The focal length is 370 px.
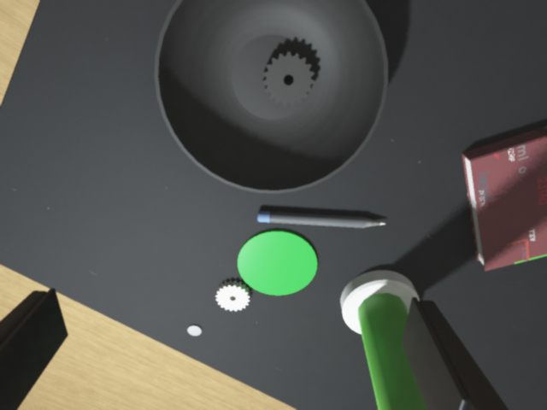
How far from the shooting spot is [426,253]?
1.367ft

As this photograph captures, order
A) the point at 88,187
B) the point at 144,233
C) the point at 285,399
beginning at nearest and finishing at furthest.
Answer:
the point at 88,187, the point at 144,233, the point at 285,399

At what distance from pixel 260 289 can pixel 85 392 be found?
1899mm

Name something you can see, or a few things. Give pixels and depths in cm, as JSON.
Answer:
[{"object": "coin", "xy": [194, 330], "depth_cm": 48.2}, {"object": "marker", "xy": [316, 219], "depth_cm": 38.7}, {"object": "bowl", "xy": [237, 104], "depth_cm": 33.8}, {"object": "coaster", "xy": [277, 262], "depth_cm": 42.3}, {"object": "gear", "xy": [284, 69], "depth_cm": 30.9}]

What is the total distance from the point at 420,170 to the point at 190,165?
0.756 ft

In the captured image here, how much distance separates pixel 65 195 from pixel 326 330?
348 millimetres

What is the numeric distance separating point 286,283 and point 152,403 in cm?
183.8

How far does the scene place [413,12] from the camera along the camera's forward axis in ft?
0.993

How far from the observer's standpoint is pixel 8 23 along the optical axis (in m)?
1.061

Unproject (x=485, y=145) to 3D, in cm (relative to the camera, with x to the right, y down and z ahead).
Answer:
(20.3, -5.7, 35.4)

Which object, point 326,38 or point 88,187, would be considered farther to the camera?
point 88,187

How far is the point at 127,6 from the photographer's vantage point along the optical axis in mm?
306

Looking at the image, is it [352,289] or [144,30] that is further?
[352,289]

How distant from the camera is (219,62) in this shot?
320 millimetres

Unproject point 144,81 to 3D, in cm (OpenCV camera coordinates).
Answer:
(-11.6, -11.1, 33.5)

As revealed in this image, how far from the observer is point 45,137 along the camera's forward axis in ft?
1.190

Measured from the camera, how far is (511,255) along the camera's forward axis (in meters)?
0.393

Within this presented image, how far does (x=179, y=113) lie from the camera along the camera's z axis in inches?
12.37
